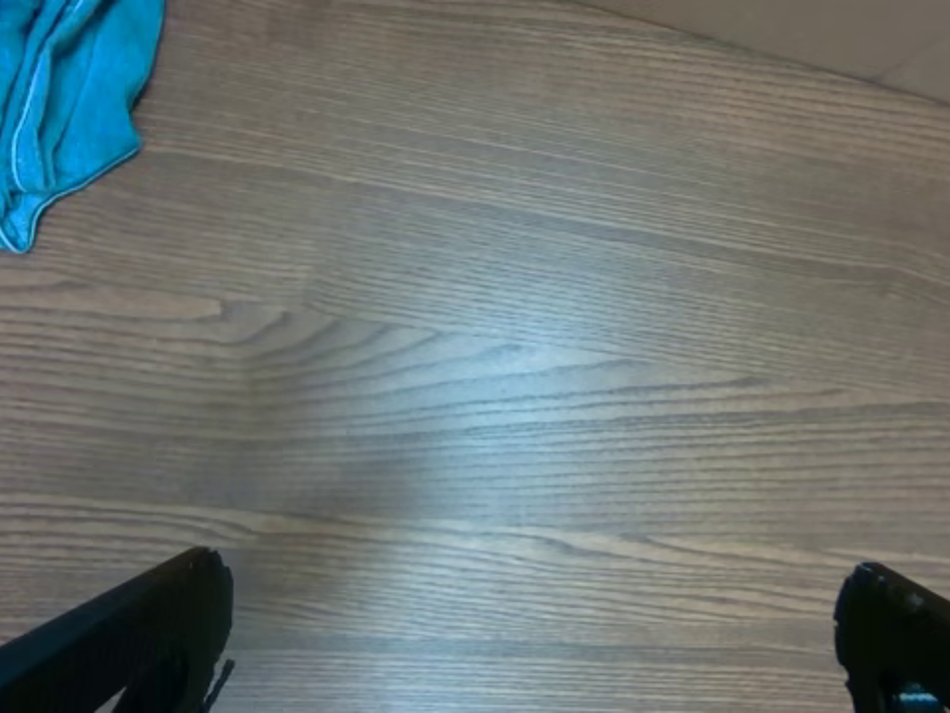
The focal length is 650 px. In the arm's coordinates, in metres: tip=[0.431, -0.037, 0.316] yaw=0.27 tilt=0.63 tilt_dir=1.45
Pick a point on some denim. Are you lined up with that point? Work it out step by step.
Denim: pixel (24, 68)
Going straight down, the gripper lands at: (399, 468)
Offset right in the picture ≈ -0.206 m
Offset up in the picture ≈ 0.215 m
Picture right, in the arm's axes = (cos(yaw), sin(yaw)) = (cos(0.27), sin(0.27)) = (0.964, 0.267)
Picture up, in the arm's axes = (-sin(yaw), cos(yaw)) = (-0.267, 0.964)
Move = offset right × picture right + offset up × picture up = -0.206 × (0.964, 0.267) + 0.215 × (-0.267, 0.964) = (-0.256, 0.152) m
New position = tip + move = (0.431, -0.037) + (-0.256, 0.152) = (0.175, 0.115) m
Length of the move = √((-0.256)² + 0.152²) = 0.298 m
Lined up (within 0.02 m)? 0.298 ≥ 0.02, so no
